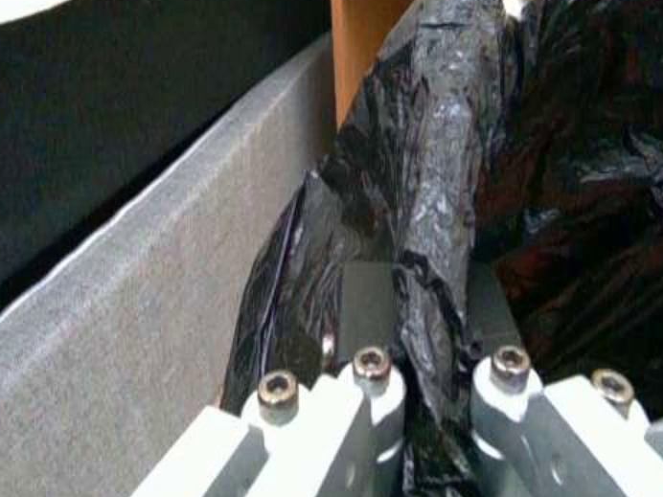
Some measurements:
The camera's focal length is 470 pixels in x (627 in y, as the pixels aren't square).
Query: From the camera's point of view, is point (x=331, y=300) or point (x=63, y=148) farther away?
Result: Point (x=63, y=148)
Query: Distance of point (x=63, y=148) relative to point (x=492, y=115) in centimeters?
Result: About 31.4 cm
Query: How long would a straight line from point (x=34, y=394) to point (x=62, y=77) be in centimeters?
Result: About 15.8 cm
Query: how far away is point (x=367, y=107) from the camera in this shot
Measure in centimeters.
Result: About 13.7 cm
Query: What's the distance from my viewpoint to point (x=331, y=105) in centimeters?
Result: About 72.2 cm
